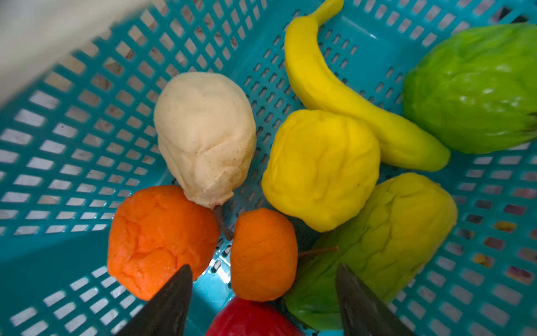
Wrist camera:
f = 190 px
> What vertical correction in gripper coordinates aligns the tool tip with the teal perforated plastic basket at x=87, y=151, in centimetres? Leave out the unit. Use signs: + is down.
-4.3
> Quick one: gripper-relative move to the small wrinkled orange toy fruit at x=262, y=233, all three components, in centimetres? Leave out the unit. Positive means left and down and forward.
0.0, -0.6, 2.0
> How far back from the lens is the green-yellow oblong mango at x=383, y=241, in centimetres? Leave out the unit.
10.4
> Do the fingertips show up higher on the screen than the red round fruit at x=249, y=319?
yes
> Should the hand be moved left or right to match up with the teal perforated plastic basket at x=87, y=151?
left
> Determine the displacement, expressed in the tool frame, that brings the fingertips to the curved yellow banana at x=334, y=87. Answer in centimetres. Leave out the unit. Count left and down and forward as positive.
-5.0, -7.5, 7.5
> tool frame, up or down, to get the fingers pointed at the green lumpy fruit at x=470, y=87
up
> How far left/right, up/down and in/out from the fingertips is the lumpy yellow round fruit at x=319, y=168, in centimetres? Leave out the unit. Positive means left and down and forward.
-2.9, -4.3, 2.4
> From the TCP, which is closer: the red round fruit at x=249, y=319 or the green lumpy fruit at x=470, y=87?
red round fruit
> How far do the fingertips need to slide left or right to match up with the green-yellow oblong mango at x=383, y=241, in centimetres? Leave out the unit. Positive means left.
-6.7
